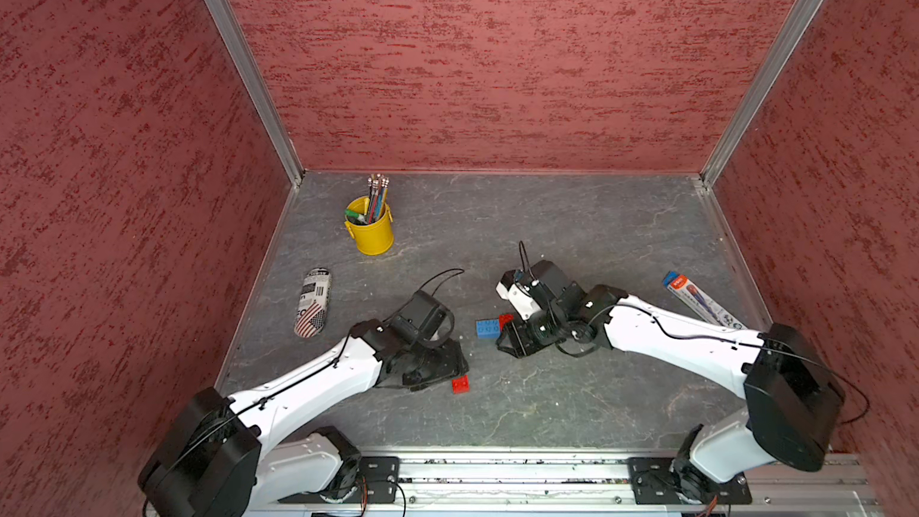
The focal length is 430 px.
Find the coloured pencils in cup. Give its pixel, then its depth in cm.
(378, 184), 97.0 cm
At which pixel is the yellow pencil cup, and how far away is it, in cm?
(376, 237), 103.6 cm
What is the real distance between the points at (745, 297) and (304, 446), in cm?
98.3
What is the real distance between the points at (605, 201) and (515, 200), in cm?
24.7
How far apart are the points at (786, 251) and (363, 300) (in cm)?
95.9
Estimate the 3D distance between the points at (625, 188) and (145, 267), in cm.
108.8
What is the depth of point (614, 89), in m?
1.048
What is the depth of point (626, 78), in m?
1.013
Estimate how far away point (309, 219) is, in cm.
113.7
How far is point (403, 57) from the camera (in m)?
0.986
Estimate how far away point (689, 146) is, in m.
1.197
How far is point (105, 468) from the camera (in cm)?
64.5
